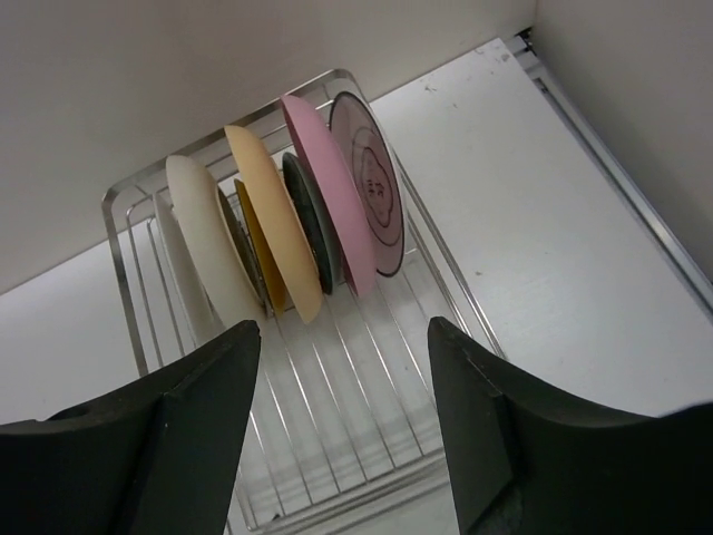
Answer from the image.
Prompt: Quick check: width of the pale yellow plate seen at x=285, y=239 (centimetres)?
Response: About 2.9 cm.

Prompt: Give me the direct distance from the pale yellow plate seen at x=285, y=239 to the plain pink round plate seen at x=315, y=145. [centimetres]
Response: About 7.2 cm.

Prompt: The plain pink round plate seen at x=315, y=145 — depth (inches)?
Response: About 12.6 in.

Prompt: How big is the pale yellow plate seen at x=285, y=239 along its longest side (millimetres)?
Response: About 165 mm.

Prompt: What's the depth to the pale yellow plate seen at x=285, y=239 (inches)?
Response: About 12.8 in.

